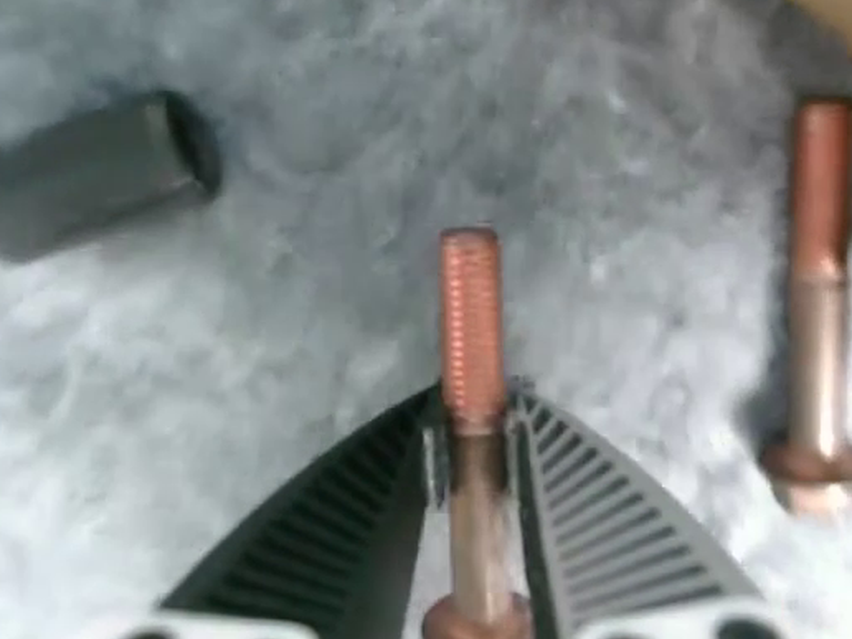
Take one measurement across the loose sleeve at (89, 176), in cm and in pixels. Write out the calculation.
Real size ~ 1.7 cm
Edges: (69, 116), (108, 232)
Size in pixels = sqrt((108 - 69)**2 + (232 - 116)**2) = 122 px
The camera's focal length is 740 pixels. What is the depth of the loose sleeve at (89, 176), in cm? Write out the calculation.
Depth = focal length * real size / size in pixels = 740 * 1.7 / 122 = 10.3 cm
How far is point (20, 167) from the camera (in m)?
0.109
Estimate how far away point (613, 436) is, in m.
0.139
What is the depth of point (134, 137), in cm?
10.6
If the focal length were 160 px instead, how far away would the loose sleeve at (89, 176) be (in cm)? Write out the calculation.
Depth = focal length * real size / size in pixels = 160 * 1.7 / 122 = 2.2 cm
